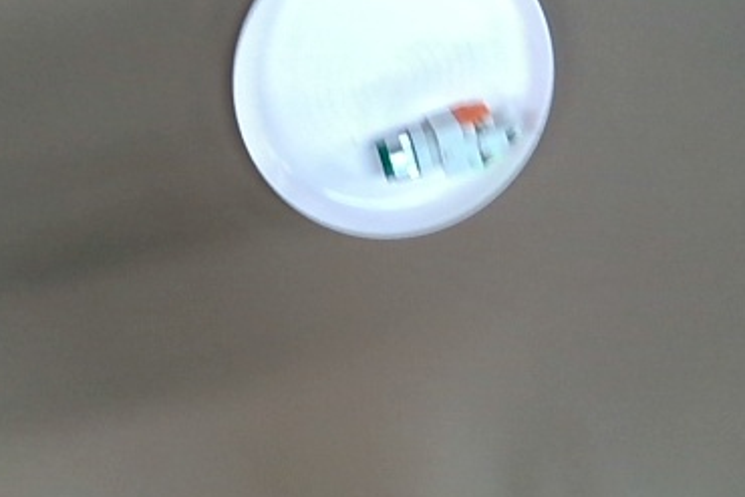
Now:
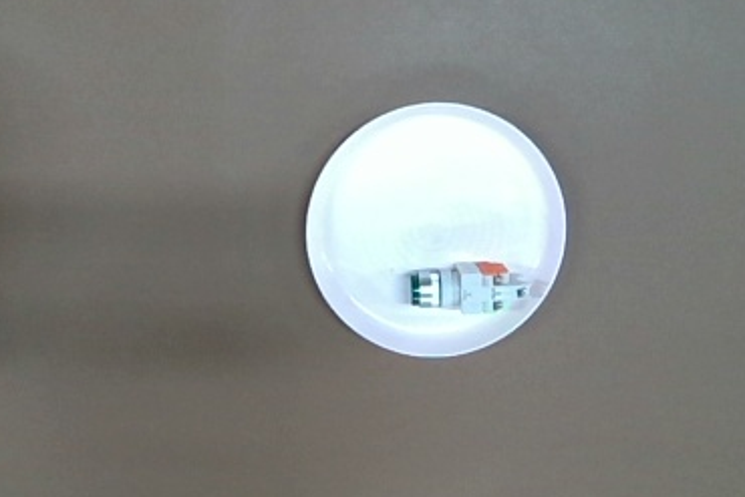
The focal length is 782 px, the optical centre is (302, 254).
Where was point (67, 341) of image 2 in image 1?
[8, 314]
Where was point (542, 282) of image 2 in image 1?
[533, 112]
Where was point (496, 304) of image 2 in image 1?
[484, 156]
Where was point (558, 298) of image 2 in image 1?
[556, 126]
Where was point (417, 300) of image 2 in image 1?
[391, 174]
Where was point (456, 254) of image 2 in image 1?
[424, 102]
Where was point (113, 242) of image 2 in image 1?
[19, 194]
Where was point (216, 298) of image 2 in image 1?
[159, 226]
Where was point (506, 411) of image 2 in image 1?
[519, 263]
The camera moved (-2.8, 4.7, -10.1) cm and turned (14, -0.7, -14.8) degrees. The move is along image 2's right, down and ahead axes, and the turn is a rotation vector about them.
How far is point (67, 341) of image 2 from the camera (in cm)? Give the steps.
Same point in image 1: (8, 314)
Lens distortion: small
Without the rotation = (8, 314) rotated by (-14, 0.7, 14.8) degrees = (-23, 430)
Shift in x = -23 - 67 = -90 px
Pixels from centre = -23 - 302 = -325 px
Depth = (focal length × move right - pixels from centre × move ahead) / shift = (782 × (-2.8) - (-325) × (-10.1)) / (-90) = (-2189.6 - 3282.5) / (-90) = -5472.1 / (-90) = 60.8 cm
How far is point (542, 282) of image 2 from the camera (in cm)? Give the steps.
Same point in image 1: (533, 112)
Lens distortion: small
Without the rotation = (533, 112) rotated by (-14, 0.7, 14.8) degrees = (546, 367)
Shift in y = 367 - 282 = 85 px
Pixels from centre = 367 - 254 = 113 px
Depth = (focal length × move down - pixels from centre × move ahead) / shift = (782 × 4.7 - 113 × (-10.1)) / 85 = (3675.4 - (-1141.3)) / 85 = 4816.7 / 85 = 56.7 cm
